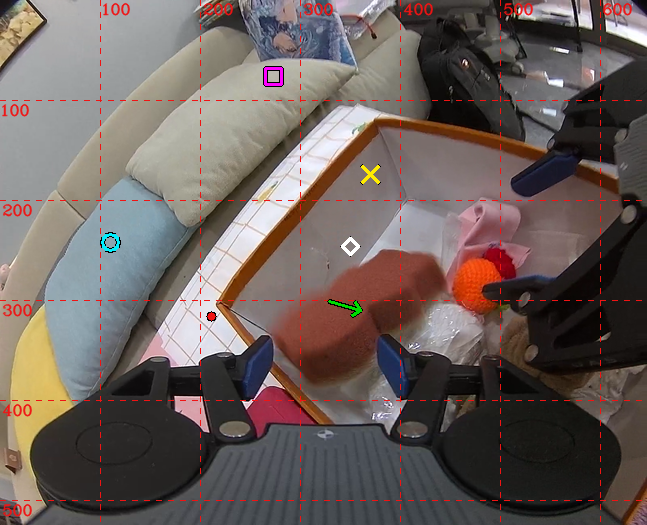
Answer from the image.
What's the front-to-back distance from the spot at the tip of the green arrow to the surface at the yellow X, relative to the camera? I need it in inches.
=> approx. 4.8 inches
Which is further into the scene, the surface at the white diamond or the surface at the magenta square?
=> the surface at the magenta square
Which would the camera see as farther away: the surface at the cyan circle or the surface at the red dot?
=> the surface at the cyan circle
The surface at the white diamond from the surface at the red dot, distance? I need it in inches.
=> approx. 8.4 inches
